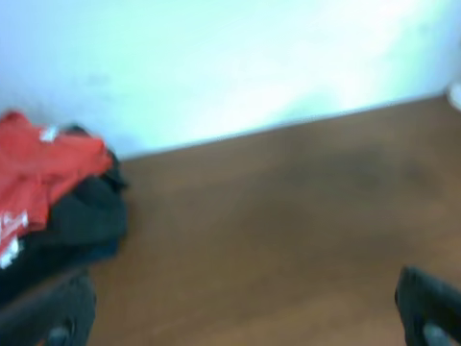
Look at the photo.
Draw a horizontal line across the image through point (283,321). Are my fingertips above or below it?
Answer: The fingertips appear above point (283,321) in the image.
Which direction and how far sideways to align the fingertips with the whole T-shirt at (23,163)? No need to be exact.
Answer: Something like 12 inches to the left.
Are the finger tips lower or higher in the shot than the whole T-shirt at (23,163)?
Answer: In the shot, the finger tips appear lower than the whole T-shirt at (23,163).
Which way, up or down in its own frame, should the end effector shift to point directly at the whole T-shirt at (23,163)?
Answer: Move the gripper down.
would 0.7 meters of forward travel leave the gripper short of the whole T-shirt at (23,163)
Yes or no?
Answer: No.
